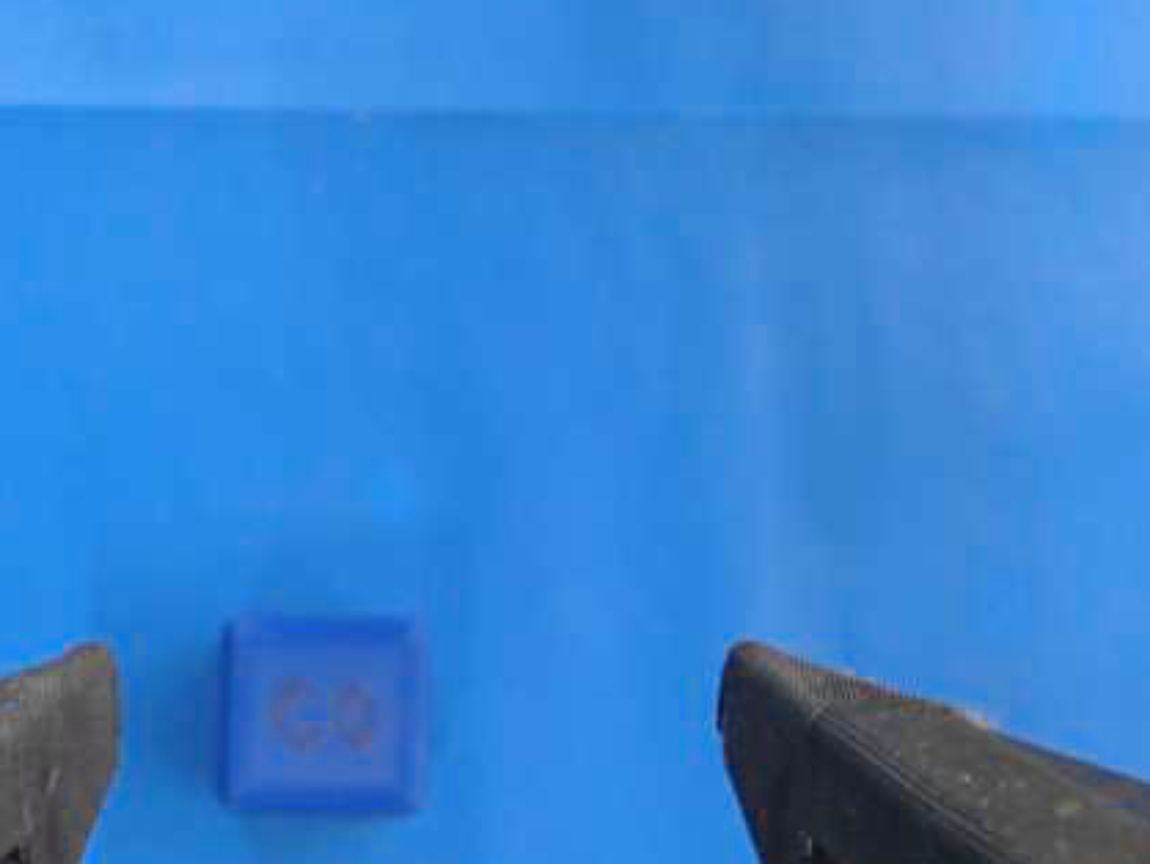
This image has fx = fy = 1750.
1. How broad is the block (inches)? Digits only.
1.5
